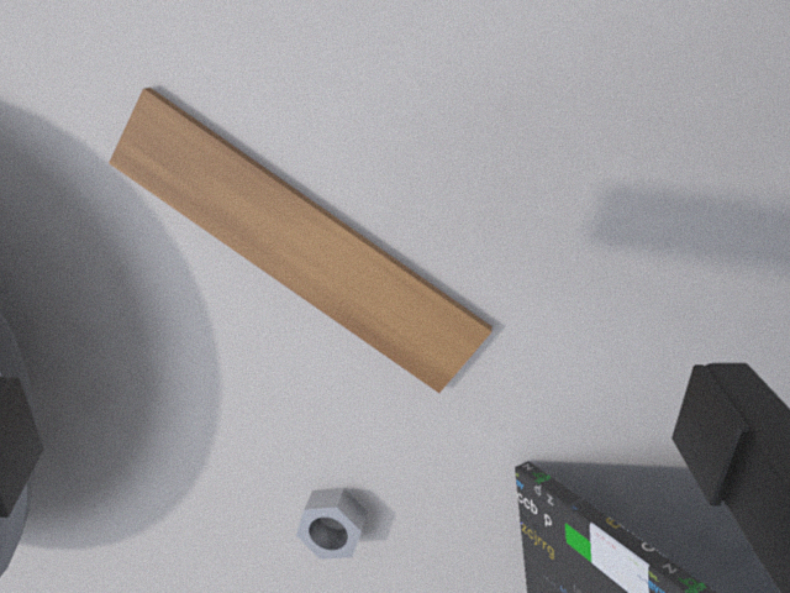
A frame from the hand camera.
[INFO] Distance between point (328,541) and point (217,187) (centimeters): 12 centimeters
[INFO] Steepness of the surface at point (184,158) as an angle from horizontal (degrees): 0 degrees
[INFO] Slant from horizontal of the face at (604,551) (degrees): 53 degrees
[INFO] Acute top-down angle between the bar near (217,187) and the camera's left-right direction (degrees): 34 degrees
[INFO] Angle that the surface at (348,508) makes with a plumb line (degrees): 1 degree
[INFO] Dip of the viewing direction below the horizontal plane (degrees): 67 degrees
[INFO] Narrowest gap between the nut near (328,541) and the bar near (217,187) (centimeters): 5 centimeters
